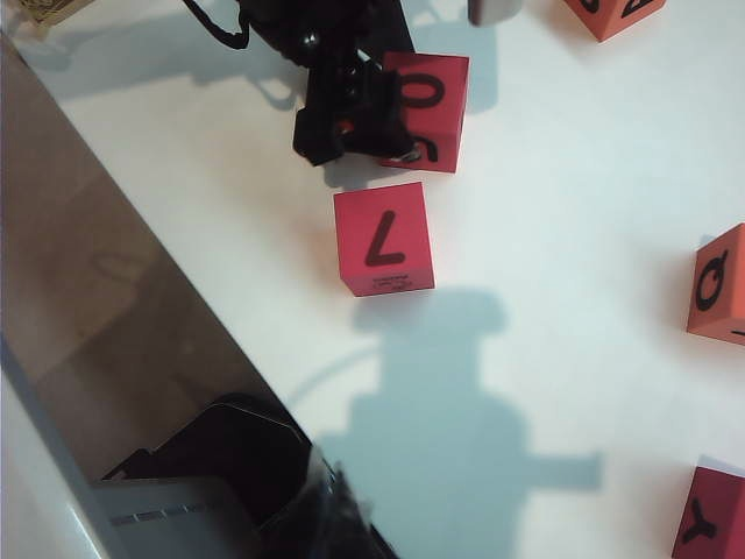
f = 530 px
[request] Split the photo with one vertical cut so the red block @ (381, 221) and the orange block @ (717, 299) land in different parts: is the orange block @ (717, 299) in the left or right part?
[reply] right
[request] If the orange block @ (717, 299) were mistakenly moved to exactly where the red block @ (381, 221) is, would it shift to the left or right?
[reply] left
